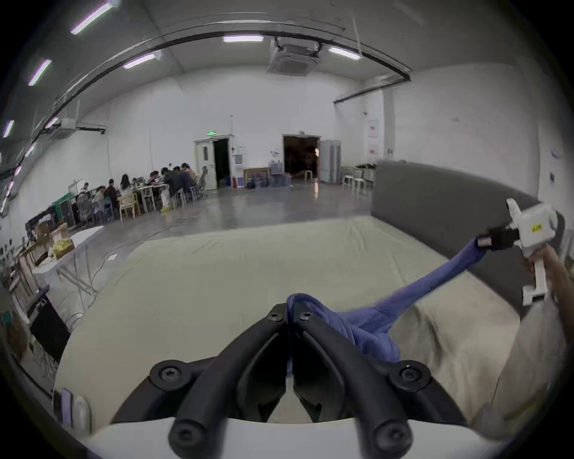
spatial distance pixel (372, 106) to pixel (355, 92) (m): 1.95
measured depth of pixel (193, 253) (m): 0.91
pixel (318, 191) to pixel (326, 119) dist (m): 3.87
